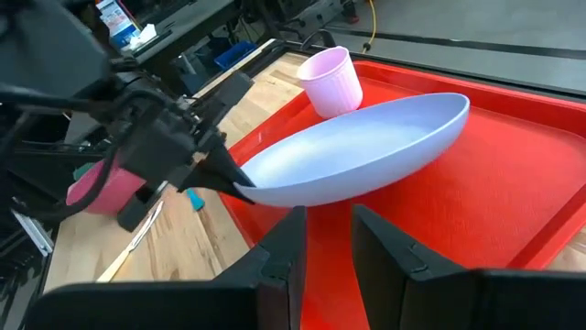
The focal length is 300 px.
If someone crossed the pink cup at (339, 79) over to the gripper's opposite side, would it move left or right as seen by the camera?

Left

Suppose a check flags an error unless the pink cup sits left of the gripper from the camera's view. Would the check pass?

No

